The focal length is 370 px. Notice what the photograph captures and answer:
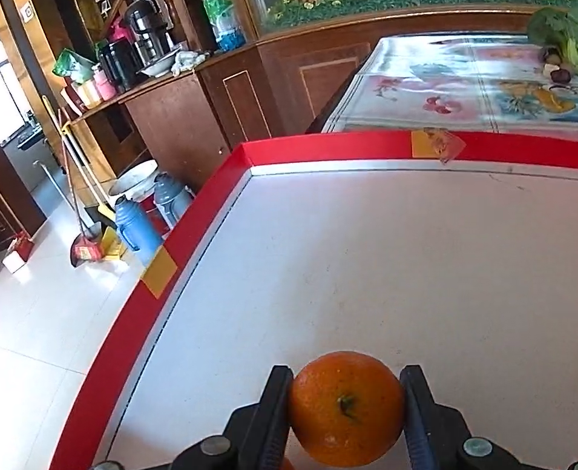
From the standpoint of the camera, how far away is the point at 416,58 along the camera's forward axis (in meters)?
0.455

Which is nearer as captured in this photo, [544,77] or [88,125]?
[544,77]

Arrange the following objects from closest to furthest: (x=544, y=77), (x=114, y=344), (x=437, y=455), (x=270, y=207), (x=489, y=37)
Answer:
(x=437, y=455) → (x=114, y=344) → (x=270, y=207) → (x=544, y=77) → (x=489, y=37)

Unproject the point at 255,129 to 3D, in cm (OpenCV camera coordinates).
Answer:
(-14.1, -41.6, 143.4)

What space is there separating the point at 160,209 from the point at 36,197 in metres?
2.572

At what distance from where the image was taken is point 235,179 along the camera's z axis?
258 mm

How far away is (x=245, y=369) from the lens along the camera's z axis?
0.497 ft

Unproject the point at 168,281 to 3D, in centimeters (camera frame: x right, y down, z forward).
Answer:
(-6.5, 2.3, 19.3)

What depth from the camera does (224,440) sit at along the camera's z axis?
0.251ft

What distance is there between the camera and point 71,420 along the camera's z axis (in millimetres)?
124

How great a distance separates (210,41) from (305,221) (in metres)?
1.352

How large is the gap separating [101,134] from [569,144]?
6.386 ft

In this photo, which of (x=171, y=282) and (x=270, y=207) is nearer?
(x=171, y=282)

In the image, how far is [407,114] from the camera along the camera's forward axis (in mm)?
316

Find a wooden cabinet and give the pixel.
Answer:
(239, 85)

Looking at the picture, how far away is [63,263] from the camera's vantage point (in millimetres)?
2074

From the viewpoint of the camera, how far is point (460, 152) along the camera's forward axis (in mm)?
215

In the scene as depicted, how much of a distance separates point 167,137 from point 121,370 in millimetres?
1454
